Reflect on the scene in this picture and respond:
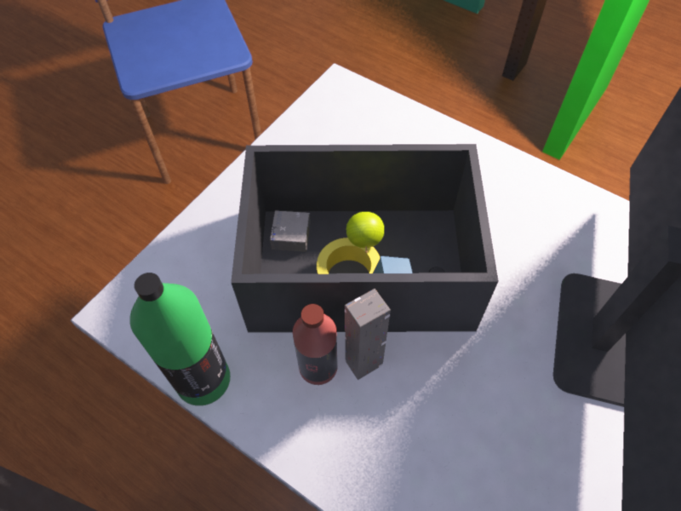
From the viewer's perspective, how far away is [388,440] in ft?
2.932

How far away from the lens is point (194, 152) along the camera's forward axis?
2376 millimetres

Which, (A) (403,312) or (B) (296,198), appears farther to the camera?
(B) (296,198)

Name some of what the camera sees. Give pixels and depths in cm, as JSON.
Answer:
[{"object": "monitor", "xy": [643, 324], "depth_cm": 83.7}, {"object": "box", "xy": [365, 333], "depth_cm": 80.3}, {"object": "bottle", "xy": [316, 346], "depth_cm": 82.2}]

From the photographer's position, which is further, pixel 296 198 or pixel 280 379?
pixel 296 198

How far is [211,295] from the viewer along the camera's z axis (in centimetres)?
102.6

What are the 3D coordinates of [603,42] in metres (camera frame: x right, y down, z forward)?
(0.832, -0.675, 1.883)

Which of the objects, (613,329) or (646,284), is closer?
(646,284)

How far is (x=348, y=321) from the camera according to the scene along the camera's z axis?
81.6cm

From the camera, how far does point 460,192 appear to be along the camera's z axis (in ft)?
3.415

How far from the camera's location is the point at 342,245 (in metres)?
1.018

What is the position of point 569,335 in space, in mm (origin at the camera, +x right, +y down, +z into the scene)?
(373, 131, 970)

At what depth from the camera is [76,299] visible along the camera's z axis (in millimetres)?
2032

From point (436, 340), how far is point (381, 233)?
19.7 centimetres

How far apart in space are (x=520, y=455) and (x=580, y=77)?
1.553m

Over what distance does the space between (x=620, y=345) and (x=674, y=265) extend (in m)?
0.267

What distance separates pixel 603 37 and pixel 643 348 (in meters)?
1.396

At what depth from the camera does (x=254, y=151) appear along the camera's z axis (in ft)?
3.199
